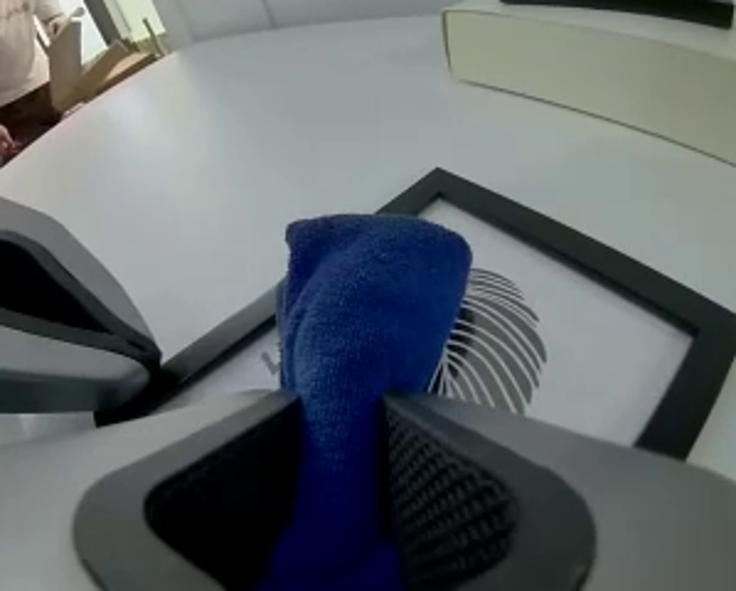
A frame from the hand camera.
Operator: Camera distance of the point at 242,242? [cm] A rough figure will do.
Robot: 20
Operator: How far off is the cloth at 358,311 from whoever took this picture? [cm] A rough figure will do.
Robot: 11
Operator: How far would I have to move to get from the point at 313,311 to the point at 40,252 in a straight line? [cm] A rough figure will do.
Robot: 12
Operator: Calculate the distance from the point at 486,360 to the cloth at 358,311. [cm] A rough figure will do.
Robot: 5
Operator: What's the depth of the point at 353,301 in this frame? [cm] A rough figure will do.
Robot: 11
Operator: Could you tell me how far apart the point at 353,301 and the point at 397,513 really are? [cm] A rough figure will do.
Robot: 6
